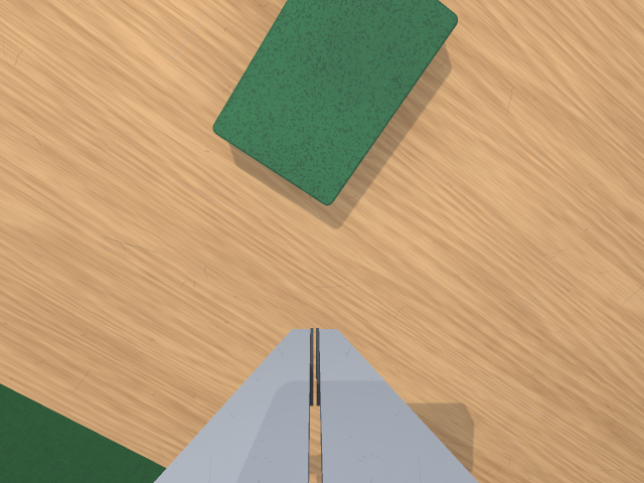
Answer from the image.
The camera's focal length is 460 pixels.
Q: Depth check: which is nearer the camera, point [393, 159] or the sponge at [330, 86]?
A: the sponge at [330, 86]
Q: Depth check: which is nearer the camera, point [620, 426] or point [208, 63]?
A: point [208, 63]
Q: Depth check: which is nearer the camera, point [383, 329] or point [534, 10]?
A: point [534, 10]
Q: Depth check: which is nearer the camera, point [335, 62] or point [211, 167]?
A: point [335, 62]
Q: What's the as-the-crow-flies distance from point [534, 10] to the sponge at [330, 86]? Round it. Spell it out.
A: eleven centimetres
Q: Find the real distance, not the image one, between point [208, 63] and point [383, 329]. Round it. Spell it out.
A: seventeen centimetres
